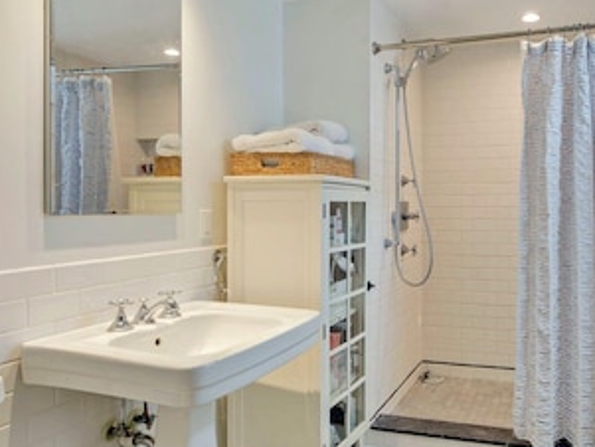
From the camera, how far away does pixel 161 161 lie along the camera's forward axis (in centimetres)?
207

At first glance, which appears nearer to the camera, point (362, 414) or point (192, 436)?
point (192, 436)

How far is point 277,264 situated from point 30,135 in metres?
0.96

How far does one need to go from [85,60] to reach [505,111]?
2447 mm

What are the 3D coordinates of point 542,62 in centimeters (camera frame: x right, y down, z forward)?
(119, -79, 223)

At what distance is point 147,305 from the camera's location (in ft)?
6.24

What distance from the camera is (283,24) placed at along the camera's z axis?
2705mm

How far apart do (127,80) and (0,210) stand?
2.04 ft

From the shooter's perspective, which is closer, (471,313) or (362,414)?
(362,414)

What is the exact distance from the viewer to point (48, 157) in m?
1.68

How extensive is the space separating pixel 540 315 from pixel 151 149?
5.98ft

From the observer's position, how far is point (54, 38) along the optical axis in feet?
5.51

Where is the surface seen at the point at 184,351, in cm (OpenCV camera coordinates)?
(-35, 43, 189)

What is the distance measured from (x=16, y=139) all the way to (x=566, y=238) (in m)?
2.13

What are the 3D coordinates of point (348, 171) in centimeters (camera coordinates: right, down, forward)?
(27, -26, 249)

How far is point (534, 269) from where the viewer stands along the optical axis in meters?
2.26

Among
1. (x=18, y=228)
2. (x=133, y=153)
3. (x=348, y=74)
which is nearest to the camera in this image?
(x=18, y=228)

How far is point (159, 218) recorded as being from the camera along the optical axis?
6.79 ft

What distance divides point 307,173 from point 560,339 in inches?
55.7

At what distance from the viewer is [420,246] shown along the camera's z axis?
11.0ft

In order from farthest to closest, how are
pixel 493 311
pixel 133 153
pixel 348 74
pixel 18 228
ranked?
pixel 493 311 > pixel 348 74 > pixel 133 153 > pixel 18 228

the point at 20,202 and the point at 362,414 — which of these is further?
the point at 362,414

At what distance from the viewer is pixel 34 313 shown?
166 cm
